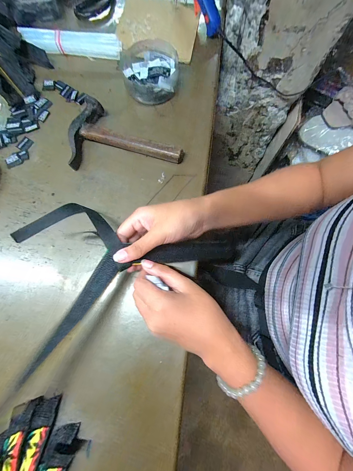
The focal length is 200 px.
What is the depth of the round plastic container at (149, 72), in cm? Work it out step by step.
Endpoints: (149, 39), (149, 105)
True size ≈ 11.6 cm
Size in pixels = 105 - 39 = 66 px
Depth = focal length × true size / size in pixels = 200 × 11.6 / 66 = 35.2 cm
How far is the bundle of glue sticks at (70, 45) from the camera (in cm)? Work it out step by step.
Endpoints: (22, 38), (121, 46)
True size ≈ 18.9 cm
Size in pixels = √((121 - 22)² + (46 - 38)²) = 99 px
Depth = focal length × true size / size in pixels = 200 × 18.9 / 99 = 38.2 cm
